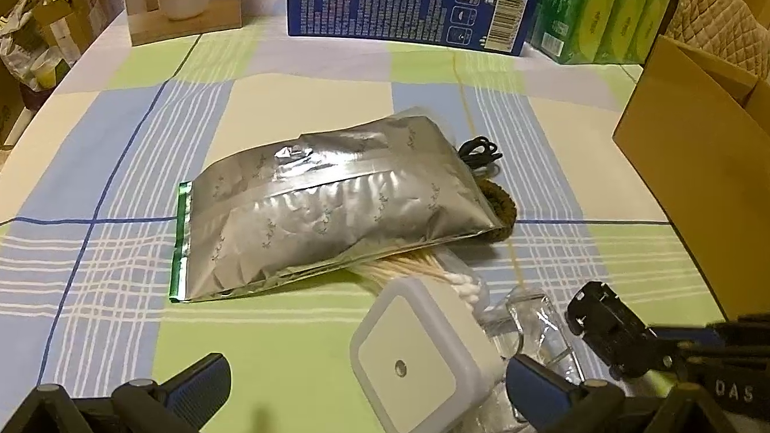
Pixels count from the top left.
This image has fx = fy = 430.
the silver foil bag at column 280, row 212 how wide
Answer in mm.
79 mm
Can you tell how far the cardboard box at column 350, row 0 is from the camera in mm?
401 mm
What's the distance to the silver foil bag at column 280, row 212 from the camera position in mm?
226 mm
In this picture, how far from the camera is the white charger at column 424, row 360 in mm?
176 mm
